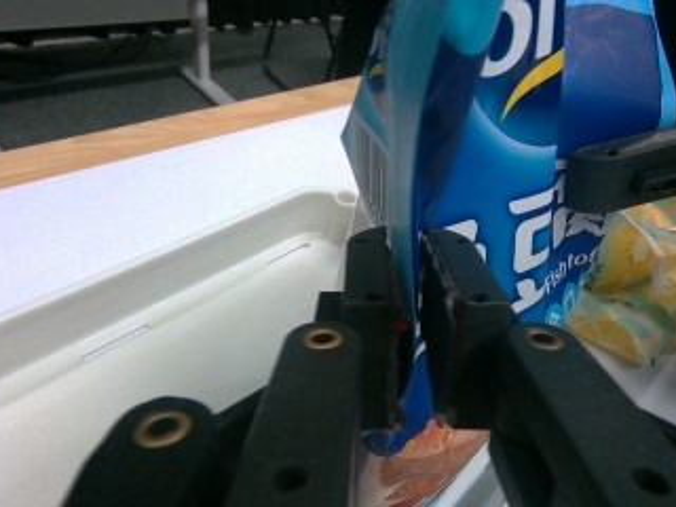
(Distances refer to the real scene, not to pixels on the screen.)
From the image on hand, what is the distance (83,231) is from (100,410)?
0.440ft

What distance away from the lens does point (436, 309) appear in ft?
0.277

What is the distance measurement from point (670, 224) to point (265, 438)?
0.341 m

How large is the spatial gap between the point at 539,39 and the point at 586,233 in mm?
87

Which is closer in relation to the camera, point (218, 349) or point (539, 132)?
point (539, 132)

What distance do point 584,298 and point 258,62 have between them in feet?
6.880

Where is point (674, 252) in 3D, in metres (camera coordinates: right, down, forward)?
(0.203, -0.001, 0.264)

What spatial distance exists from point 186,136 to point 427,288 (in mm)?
407

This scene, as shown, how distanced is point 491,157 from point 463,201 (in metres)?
0.011

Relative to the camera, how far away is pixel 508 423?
0.071 m

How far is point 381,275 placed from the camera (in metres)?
0.088

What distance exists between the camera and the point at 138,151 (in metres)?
0.416

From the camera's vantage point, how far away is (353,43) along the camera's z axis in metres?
1.545

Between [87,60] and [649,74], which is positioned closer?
[649,74]

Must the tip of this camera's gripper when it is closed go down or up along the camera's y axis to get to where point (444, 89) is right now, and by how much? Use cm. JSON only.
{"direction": "up", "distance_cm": 3.7}

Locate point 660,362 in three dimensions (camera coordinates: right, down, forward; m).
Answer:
(0.217, 0.073, 0.294)

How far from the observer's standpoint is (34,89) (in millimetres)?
1646

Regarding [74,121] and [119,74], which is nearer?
[74,121]

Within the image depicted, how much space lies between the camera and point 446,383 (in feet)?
0.262

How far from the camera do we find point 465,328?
0.076m

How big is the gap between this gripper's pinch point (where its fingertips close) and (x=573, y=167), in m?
0.071

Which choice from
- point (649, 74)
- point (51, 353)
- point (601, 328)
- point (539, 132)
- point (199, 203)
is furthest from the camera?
point (199, 203)

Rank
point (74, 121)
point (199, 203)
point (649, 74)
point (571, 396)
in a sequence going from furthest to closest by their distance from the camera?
point (74, 121), point (199, 203), point (649, 74), point (571, 396)

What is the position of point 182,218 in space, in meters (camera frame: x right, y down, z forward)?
(-0.109, -0.025, 0.331)

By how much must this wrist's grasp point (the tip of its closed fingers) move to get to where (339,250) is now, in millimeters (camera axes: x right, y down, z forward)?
(-15, -10, 210)

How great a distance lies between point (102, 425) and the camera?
0.217 meters

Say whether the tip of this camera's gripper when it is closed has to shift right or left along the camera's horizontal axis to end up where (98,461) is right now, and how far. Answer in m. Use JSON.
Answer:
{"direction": "left", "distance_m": 0.043}
